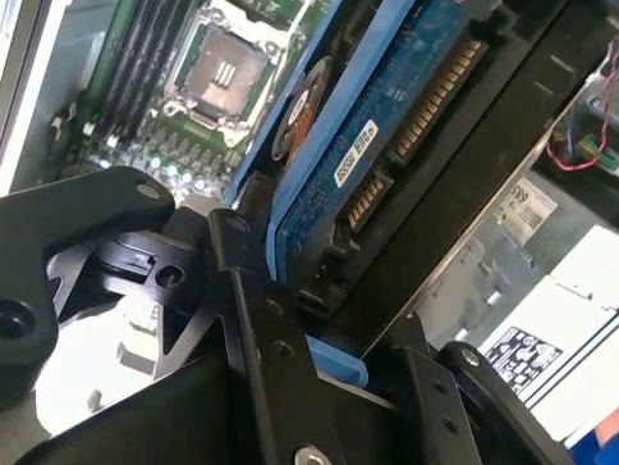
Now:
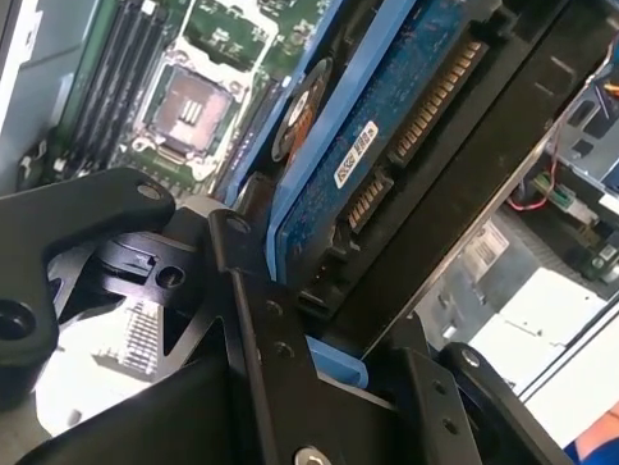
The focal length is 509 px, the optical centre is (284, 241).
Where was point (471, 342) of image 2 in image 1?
[520, 306]
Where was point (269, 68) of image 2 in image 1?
[306, 28]
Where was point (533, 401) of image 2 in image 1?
[580, 369]
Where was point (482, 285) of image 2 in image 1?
[529, 248]
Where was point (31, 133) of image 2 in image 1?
[62, 94]
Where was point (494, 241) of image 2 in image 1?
[539, 204]
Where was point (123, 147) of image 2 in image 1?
[153, 112]
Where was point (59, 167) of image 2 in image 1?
[88, 131]
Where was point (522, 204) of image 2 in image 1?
[571, 164]
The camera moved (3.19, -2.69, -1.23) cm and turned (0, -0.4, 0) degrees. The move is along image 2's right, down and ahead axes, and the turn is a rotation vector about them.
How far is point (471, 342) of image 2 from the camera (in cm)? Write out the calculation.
Match in image 1: (520, 306)
Lens distortion: small
Without the rotation = (520, 306) rotated by (0, 0.4, 0) degrees = (524, 306)
Parallax in x = 524 - 471 = 53 px
Pixels from centre = 524 - 284 = 240 px
Depth = (focal length * move right - pixels from centre * move ahead) / parallax = (509 * 3.19 - 240 * (-1.23)) / 53 = (1623.71 - (-295.2)) / 53 = 1918.91 / 53 = 36.2 cm
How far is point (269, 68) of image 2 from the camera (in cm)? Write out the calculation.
Match in image 1: (306, 28)
Lens distortion: small
Without the rotation = (306, 28) rotated by (0, 0.4, 0) degrees = (310, 28)
Parallax in x = 310 - 269 = 41 px
Pixels from centre = 310 - 284 = 26 px
Depth = (focal length * move right - pixels from centre * move ahead) / parallax = (509 * 3.19 - 26 * (-1.23)) / 41 = (1623.71 - (-31.98)) / 41 = 1655.69 / 41 = 40.4 cm
